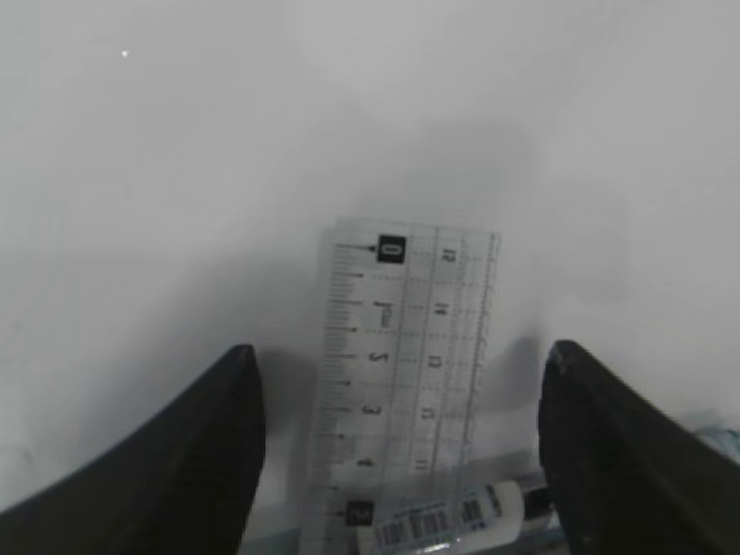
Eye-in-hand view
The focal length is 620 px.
- how far to the ruler at (x=409, y=370) from gripper tips in each direction
- right by 0.2 cm / down by 0.3 cm / forward by 0.1 cm
